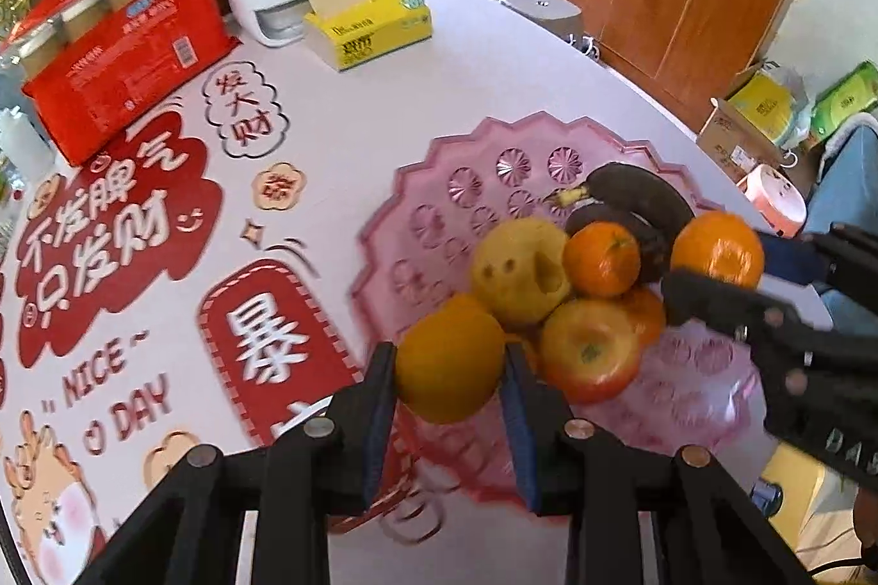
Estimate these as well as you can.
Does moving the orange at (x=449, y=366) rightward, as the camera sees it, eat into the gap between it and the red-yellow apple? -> yes
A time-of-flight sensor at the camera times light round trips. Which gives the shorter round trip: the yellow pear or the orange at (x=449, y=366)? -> the orange
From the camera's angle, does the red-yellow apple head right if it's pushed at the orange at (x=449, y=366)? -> no
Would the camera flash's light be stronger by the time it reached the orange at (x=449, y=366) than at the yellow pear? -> yes
